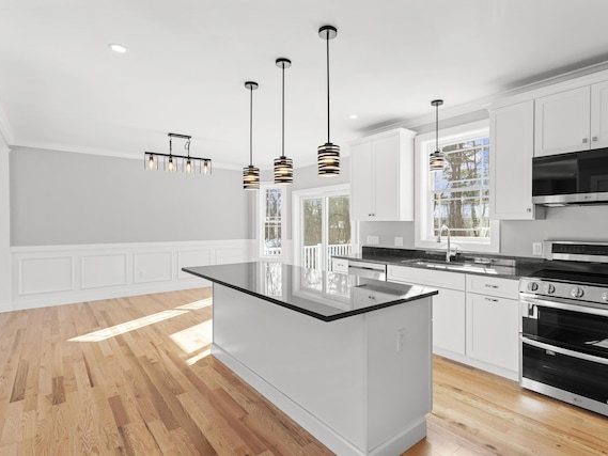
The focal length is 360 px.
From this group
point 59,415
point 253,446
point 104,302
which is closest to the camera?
point 253,446

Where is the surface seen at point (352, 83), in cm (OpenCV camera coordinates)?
(46, -137, 340)

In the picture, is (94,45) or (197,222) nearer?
(94,45)

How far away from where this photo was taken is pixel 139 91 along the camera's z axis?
11.9ft

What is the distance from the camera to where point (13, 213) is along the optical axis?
568 centimetres

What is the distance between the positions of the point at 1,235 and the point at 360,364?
19.6 ft

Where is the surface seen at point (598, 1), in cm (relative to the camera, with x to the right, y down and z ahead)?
(179, -137, 212)

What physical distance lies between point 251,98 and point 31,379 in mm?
3272

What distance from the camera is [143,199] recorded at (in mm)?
6793

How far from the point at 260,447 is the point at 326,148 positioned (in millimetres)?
1982

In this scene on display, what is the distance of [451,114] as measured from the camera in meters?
4.06

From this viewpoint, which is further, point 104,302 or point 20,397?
point 104,302

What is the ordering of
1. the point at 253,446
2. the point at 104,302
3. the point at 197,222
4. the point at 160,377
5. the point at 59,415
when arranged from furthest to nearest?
the point at 197,222 → the point at 104,302 → the point at 160,377 → the point at 59,415 → the point at 253,446

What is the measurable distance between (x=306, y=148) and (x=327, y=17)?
12.7 ft

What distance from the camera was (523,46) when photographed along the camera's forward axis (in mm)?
2663

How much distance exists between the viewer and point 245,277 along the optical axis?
9.41 feet

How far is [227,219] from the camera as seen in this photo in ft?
25.6

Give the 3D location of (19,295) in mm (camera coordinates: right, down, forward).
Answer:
(-4370, 1037, 5733)

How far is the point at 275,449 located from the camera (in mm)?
2174

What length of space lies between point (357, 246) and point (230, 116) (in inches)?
107

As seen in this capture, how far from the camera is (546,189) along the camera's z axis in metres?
3.01

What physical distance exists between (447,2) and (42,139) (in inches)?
232
